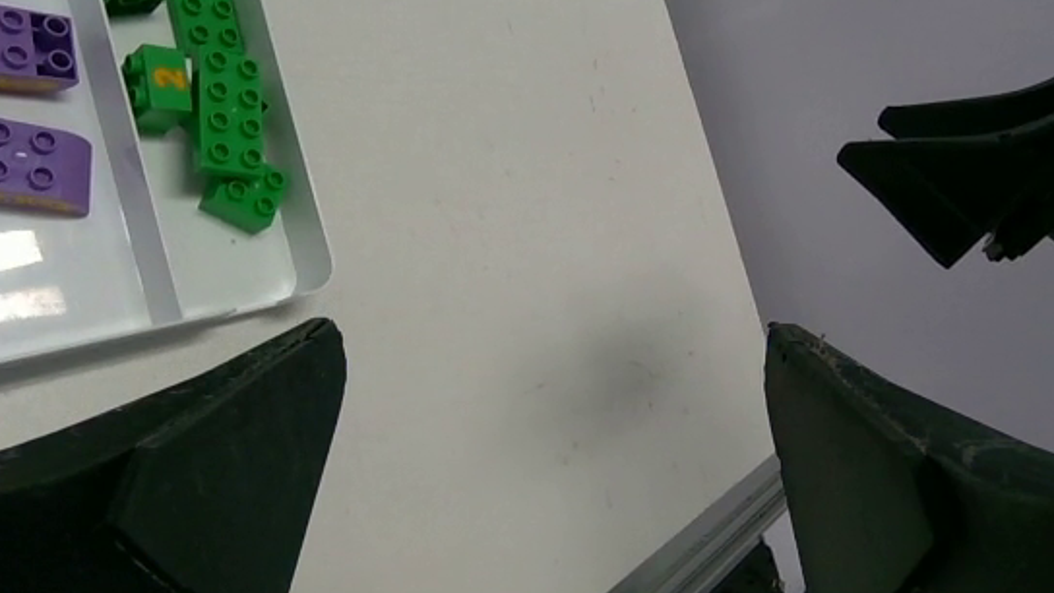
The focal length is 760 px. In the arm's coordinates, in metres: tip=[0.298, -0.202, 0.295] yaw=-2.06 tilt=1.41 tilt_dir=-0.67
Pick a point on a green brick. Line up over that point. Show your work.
Green brick: at (155, 70)
Spot straight below the gripper: (62, 477)
Error right in the picture ≈ -0.022 m (measured parallel to the ground, though from here the point appears right of the landing spot)
Error up in the picture ≈ 0.177 m
Picture right, in the arm's axes = (cos(yaw), sin(yaw)) = (cos(-2.06), sin(-2.06)) = (-0.470, -0.883)
Picture up, in the arm's axes = (-sin(yaw), cos(yaw)) = (0.883, -0.470)
Move = error right · picture right + error up · picture up = -0.022 · (-0.470, -0.883) + 0.177 · (0.883, -0.470) = (0.167, -0.064) m
New position = tip + move = (0.298, -0.202) + (0.167, -0.064) = (0.465, -0.266) m
Length of the move = √(0.167² + (-0.064)²) = 0.179 m
Lined up to begin with (within 0.02 m)? 0.179 ≥ 0.02, so no
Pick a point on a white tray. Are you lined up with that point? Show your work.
White tray: at (148, 264)
Spot straight below the gripper: (62, 477)
Error right in the picture ≈ 0.006 m
Error up in the picture ≈ 0.096 m
Picture right, in the arm's axes = (cos(yaw), sin(yaw)) = (cos(-2.06), sin(-2.06)) = (-0.470, -0.883)
Picture up, in the arm's axes = (-sin(yaw), cos(yaw)) = (0.883, -0.470)
Move = error right · picture right + error up · picture up = 0.006 · (-0.470, -0.883) + 0.096 · (0.883, -0.470) = (0.082, -0.050) m
New position = tip + move = (0.298, -0.202) + (0.082, -0.050) = (0.380, -0.252) m
Length of the move = √(0.082² + (-0.050)²) = 0.096 m
Lined up (within 0.02 m)? 0.096 ≥ 0.02, so no
